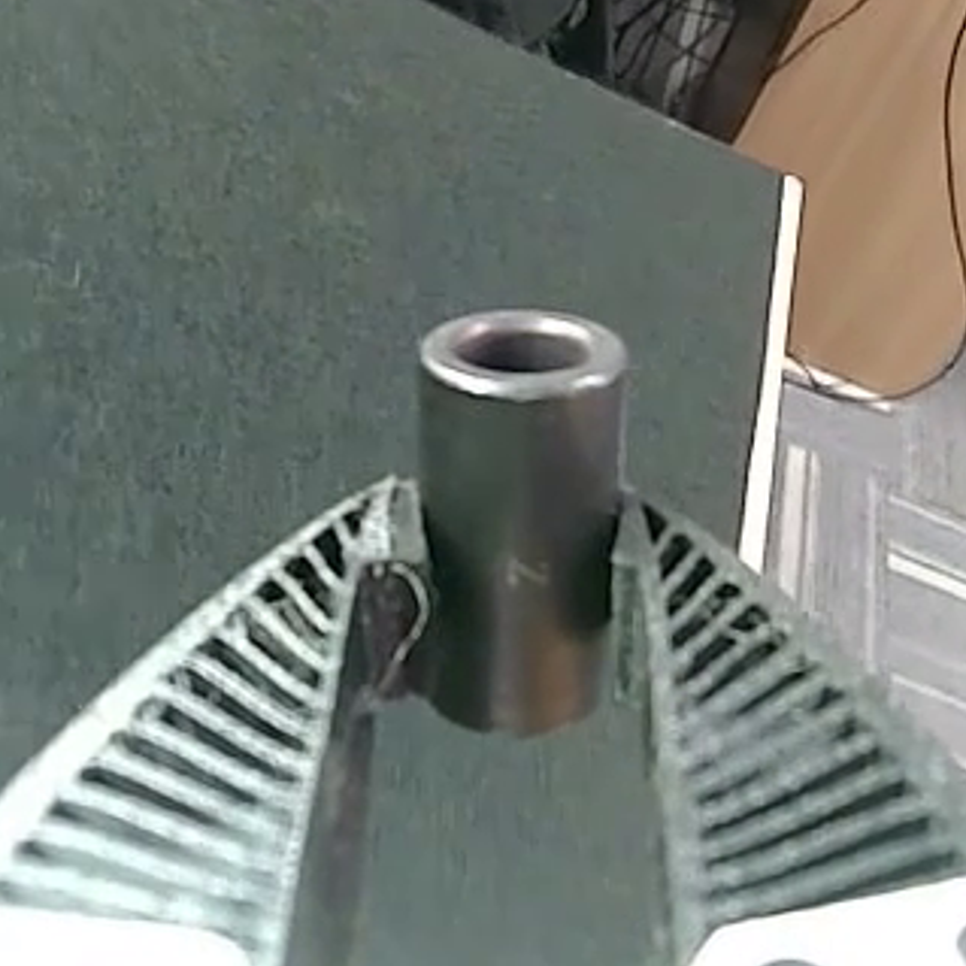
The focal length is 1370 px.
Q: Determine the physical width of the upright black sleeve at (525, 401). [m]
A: Approximately 0.018 m.
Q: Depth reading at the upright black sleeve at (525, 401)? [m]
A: Approximately 0.119 m.
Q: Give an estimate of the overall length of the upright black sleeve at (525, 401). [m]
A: Approximately 0.040 m.
